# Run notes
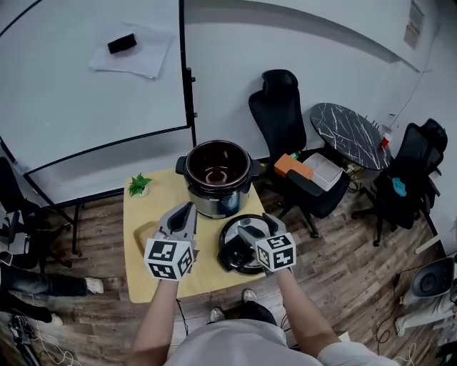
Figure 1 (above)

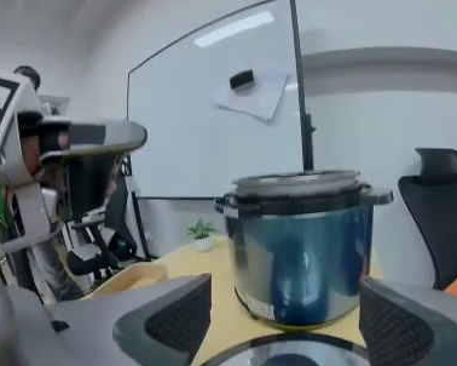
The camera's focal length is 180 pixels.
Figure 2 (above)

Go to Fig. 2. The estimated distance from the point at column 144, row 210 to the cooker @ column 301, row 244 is 72 inches.
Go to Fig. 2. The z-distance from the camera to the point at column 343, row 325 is 7 inches.
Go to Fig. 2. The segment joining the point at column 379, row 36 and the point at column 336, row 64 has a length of 10 inches.
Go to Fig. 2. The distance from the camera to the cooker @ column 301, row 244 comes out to 7 inches.
